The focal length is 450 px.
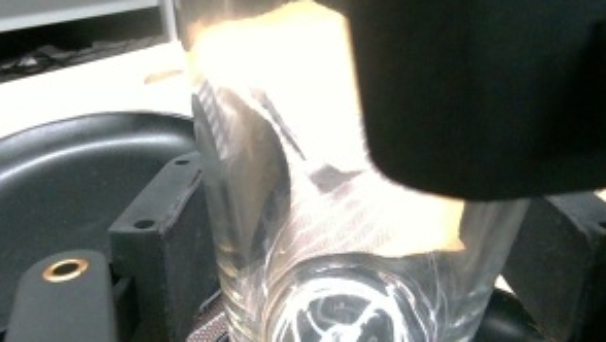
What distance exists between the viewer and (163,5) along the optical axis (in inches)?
71.53

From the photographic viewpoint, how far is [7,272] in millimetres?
244

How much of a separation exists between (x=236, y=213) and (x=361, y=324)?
2.9cm

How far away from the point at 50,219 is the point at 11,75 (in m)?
1.814

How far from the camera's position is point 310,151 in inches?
2.37

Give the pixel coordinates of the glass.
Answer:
[326,248]

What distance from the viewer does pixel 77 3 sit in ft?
5.379

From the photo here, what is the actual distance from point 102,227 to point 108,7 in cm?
171.3

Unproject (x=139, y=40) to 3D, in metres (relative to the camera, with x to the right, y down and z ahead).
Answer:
(-0.771, -0.618, 2.099)

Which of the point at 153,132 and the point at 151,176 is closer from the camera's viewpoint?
the point at 151,176

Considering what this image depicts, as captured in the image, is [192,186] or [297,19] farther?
[192,186]

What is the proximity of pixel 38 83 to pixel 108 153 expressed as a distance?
17.1cm

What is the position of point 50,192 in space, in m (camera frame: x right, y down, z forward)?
(-0.165, 0.014, 0.295)

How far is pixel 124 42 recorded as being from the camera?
6.728 ft

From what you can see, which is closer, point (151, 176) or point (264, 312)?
point (264, 312)

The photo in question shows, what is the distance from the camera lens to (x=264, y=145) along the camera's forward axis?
0.062 m

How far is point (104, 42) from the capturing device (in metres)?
2.027

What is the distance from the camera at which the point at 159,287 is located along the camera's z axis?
0.236 feet
